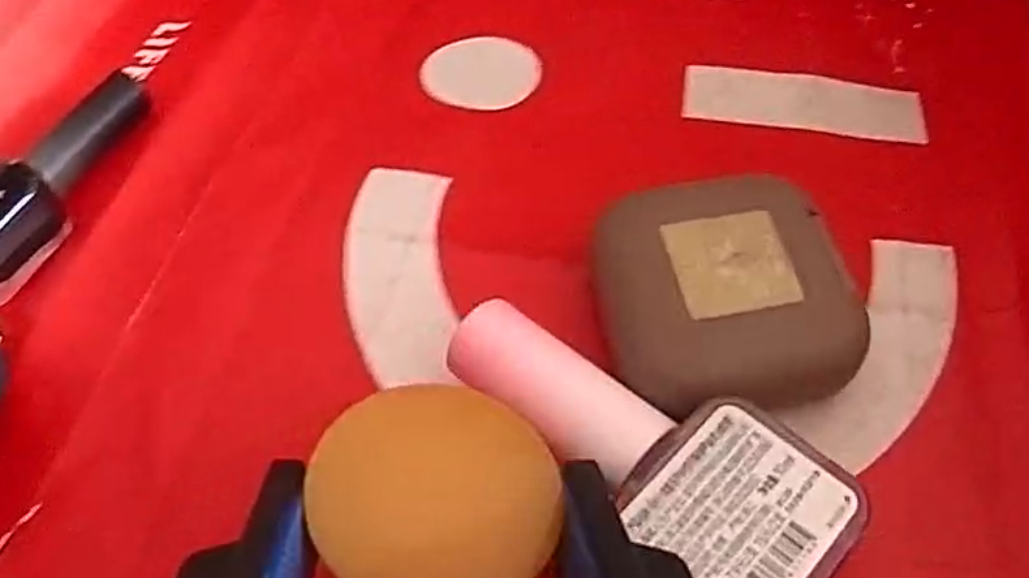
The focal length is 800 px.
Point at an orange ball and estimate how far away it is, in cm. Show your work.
Pixel: (431, 491)
Edge pixels: (305, 503), (562, 503)
Apparent span = 562 - 305 = 257 px
Actual span ≈ 3.7 cm
Depth = focal length · actual span / apparent span = 800 · 3.7 / 257 = 11.5 cm
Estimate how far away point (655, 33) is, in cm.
21.6
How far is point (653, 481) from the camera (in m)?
0.110
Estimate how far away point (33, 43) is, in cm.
25.2
